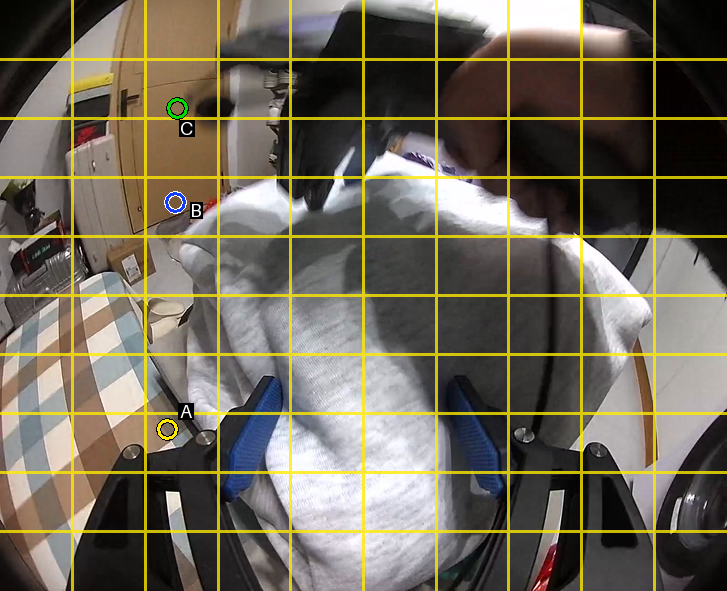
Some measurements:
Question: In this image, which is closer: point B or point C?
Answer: point C

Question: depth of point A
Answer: around 0.22 metres

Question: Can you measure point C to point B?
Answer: around 0.73 metres

